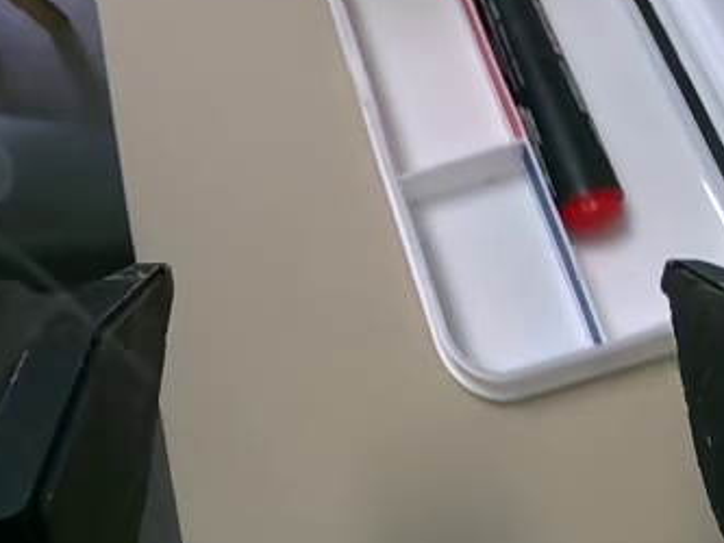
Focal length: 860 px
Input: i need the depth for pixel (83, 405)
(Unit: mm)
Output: 88 millimeters.
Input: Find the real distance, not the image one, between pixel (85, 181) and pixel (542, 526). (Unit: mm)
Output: 337 millimeters.
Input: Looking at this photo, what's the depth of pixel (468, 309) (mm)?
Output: 224 millimeters.
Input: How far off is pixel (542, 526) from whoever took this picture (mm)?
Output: 205 millimeters.
